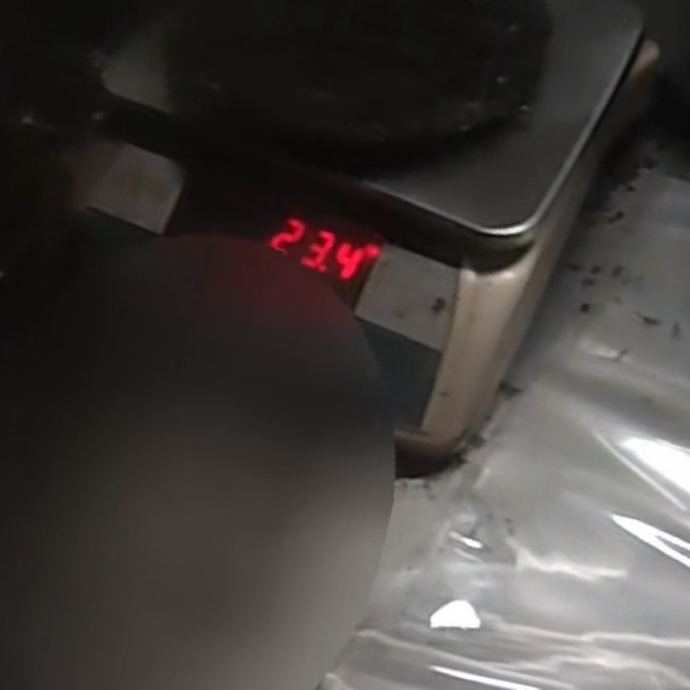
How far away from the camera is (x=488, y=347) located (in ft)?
1.766

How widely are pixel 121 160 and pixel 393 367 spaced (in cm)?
21.0

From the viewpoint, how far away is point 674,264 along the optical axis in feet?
1.988

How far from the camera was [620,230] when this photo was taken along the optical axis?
1.985ft

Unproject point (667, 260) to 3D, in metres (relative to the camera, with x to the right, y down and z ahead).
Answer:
(0.204, -0.054, 0.605)

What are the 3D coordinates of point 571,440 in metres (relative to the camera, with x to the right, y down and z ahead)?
(0.129, 0.054, 0.552)

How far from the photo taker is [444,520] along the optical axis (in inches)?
21.35

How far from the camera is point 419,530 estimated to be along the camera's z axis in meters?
0.543

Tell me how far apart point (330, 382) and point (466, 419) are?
0.107m

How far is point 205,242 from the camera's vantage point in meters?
0.614

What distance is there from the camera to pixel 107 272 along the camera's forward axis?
0.604 metres

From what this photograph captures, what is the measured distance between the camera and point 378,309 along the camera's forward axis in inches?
21.92

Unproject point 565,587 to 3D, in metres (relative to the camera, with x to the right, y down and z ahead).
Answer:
(0.118, 0.128, 0.518)

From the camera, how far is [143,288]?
60.9 cm
